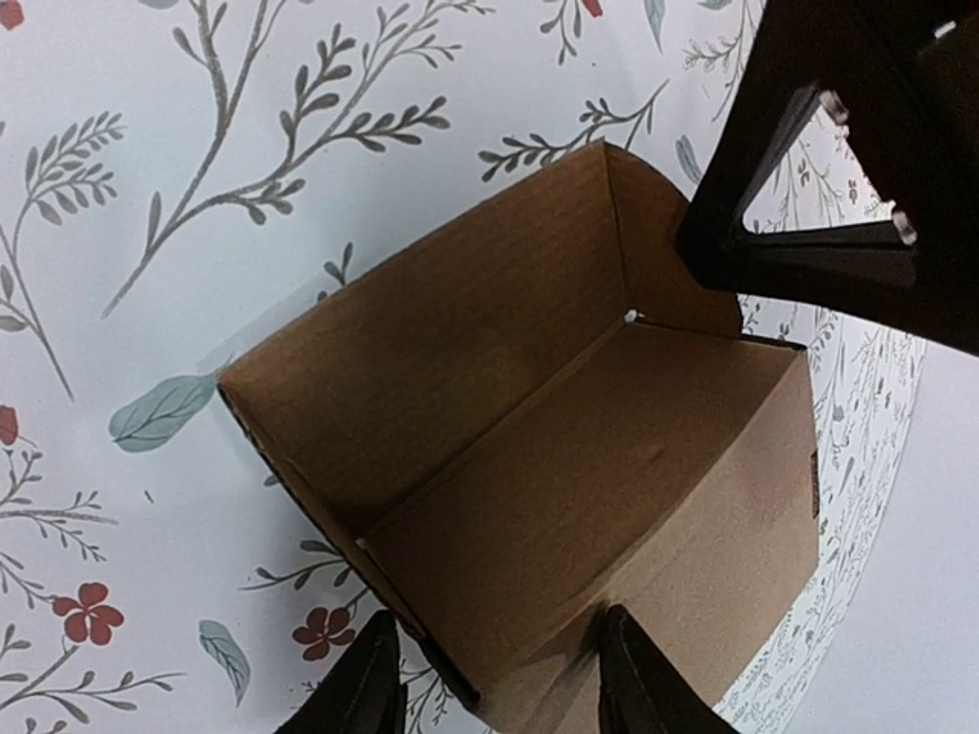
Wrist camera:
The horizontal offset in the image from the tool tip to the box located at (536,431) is 0.010 meters right.
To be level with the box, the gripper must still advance 0.049 meters.
